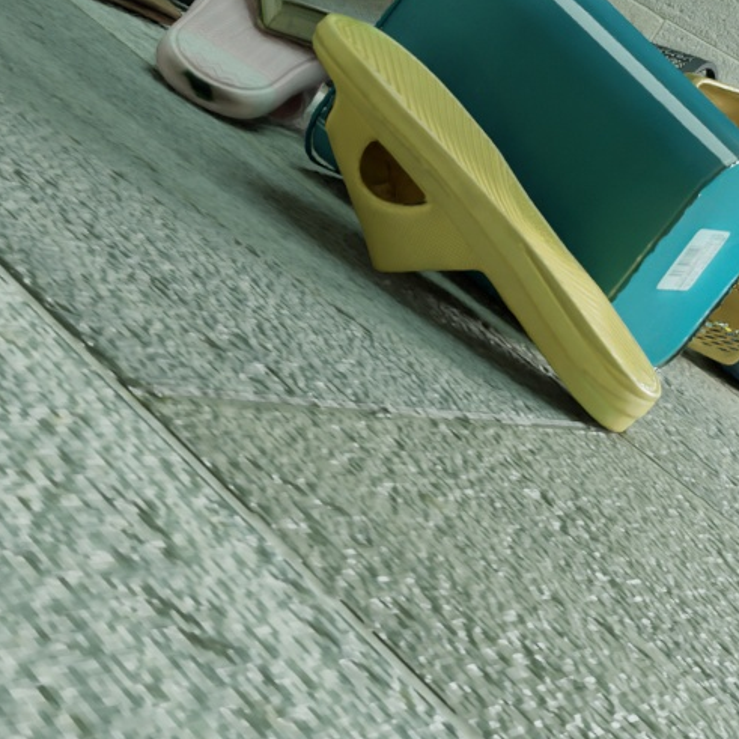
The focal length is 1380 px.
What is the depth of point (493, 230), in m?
0.661
